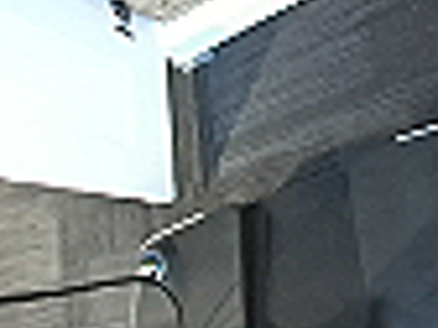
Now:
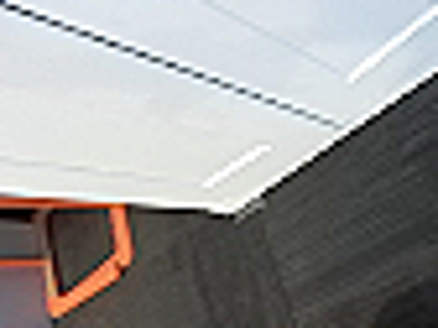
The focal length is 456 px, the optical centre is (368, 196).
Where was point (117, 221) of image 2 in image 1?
hidden
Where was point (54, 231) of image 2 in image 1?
hidden
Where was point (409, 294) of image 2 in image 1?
[327, 153]
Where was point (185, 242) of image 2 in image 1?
hidden
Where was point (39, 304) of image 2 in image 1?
out of view
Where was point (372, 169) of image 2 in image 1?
[319, 34]
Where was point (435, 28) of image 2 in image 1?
out of view
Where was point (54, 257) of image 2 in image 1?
out of view
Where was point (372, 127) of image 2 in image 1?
out of view
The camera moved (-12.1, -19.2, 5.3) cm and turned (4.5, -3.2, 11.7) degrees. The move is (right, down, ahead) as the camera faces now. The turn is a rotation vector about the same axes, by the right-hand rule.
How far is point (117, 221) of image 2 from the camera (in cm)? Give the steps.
In image 1: hidden, so can't triangulate
Estimated depth ≈ 139.6 cm
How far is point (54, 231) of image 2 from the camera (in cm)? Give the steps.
In image 1: hidden, so can't triangulate
Estimated depth ≈ 159.8 cm
